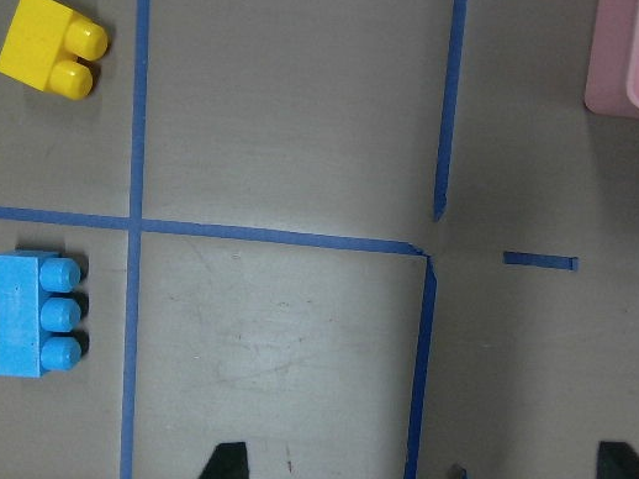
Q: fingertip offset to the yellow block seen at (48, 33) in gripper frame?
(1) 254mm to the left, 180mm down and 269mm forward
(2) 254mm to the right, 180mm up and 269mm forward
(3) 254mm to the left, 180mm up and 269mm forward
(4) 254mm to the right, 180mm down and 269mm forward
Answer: 3
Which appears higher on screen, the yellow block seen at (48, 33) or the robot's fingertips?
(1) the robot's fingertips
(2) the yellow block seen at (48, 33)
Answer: 2
